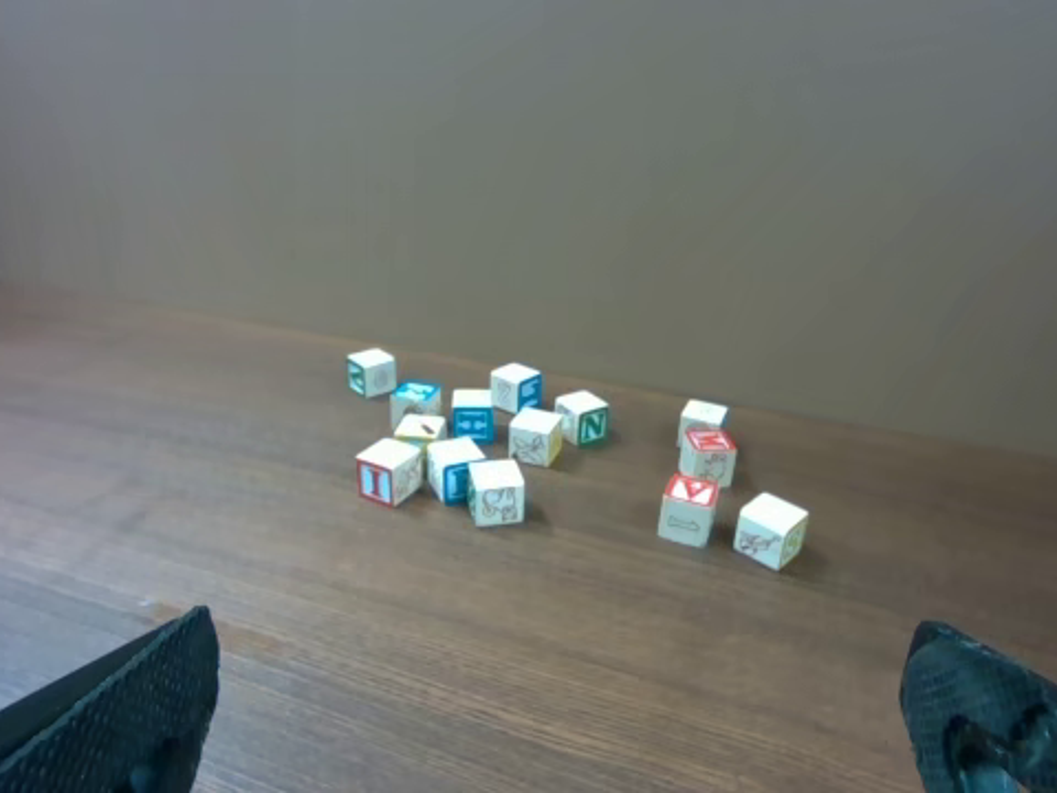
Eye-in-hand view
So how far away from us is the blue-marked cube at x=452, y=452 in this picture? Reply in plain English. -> Relative to the camera, the blue-marked cube at x=452, y=452 sits at a depth of 47 cm.
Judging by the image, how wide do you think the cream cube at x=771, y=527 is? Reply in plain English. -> Side to side, the width of the cream cube at x=771, y=527 is about 4 cm.
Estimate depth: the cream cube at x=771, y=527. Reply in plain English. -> The estimated depth of the cream cube at x=771, y=527 from the camera is 41 cm.
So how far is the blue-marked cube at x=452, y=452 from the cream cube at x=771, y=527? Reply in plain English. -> The straight-line distance between the blue-marked cube at x=452, y=452 and the cream cube at x=771, y=527 is 20 cm.
